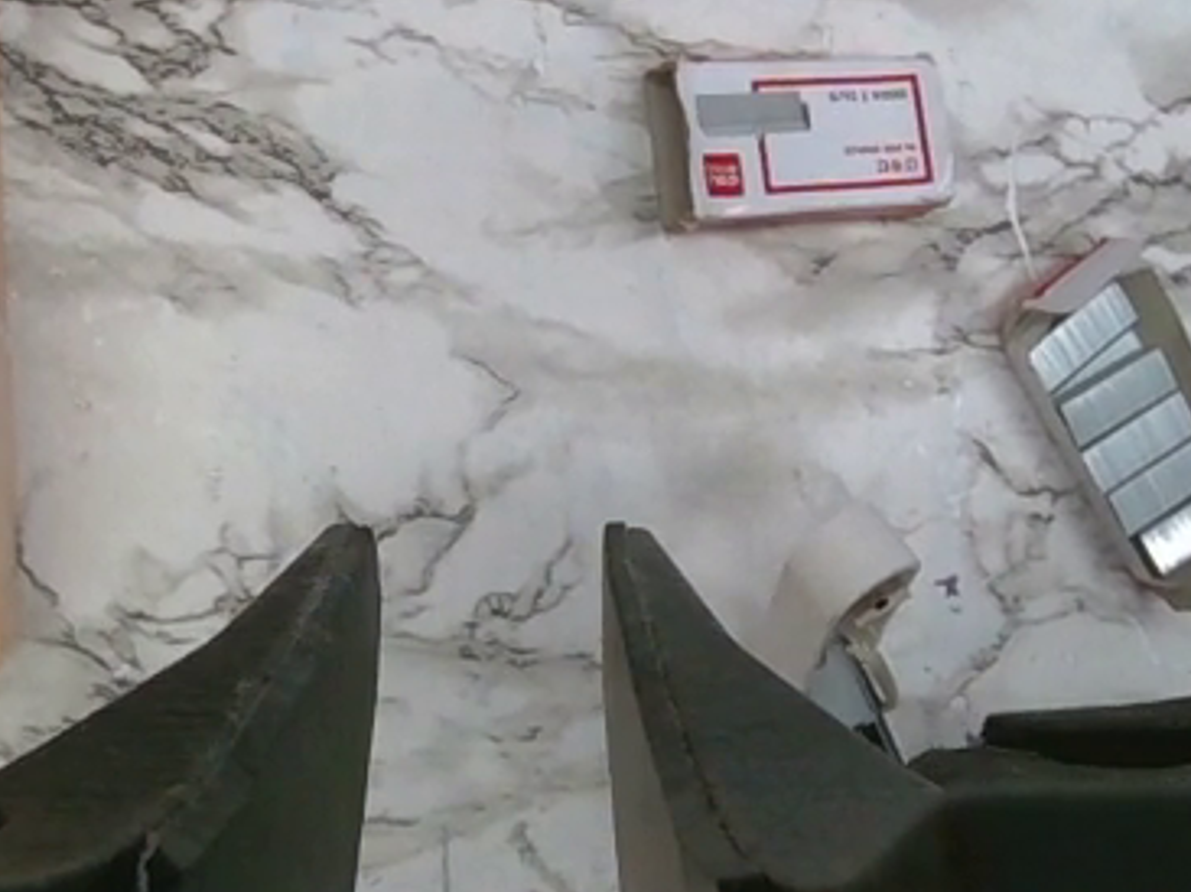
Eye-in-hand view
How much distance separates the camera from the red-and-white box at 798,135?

32.7 cm

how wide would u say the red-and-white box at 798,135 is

3.7 cm

